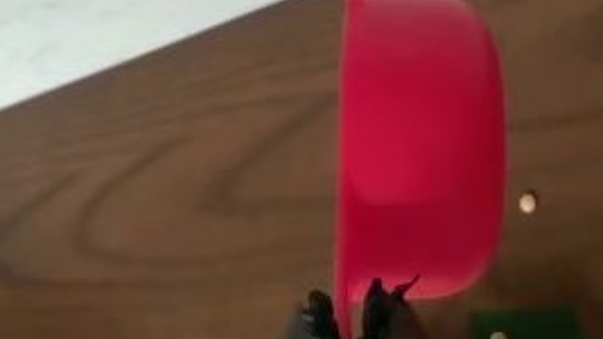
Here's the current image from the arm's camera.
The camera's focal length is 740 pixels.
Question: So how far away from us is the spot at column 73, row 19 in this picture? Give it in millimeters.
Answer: 428 mm

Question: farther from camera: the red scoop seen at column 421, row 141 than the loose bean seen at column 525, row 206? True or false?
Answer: false

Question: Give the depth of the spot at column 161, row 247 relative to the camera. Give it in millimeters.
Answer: 435 mm

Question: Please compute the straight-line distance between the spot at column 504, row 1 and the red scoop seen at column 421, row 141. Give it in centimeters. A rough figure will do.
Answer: 28 cm

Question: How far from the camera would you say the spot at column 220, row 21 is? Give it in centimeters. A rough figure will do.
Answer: 45 cm

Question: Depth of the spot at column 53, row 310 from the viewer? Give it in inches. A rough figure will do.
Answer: 19 in

